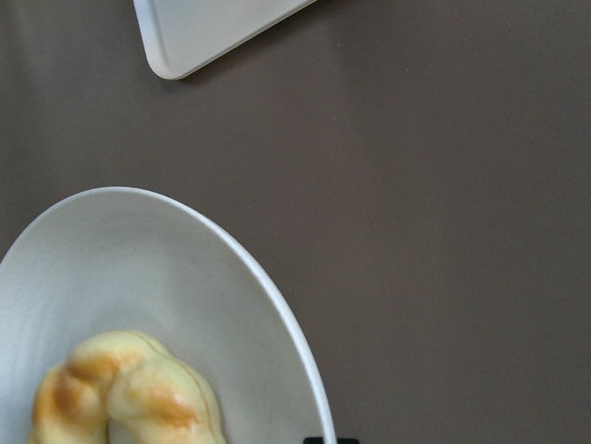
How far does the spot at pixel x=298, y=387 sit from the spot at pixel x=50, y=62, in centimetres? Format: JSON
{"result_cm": 52.0}

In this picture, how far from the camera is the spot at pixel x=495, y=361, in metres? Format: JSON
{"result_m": 0.305}

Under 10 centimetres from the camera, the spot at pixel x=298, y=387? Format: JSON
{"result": false}

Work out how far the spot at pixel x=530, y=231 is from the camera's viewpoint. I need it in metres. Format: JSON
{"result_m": 0.291}

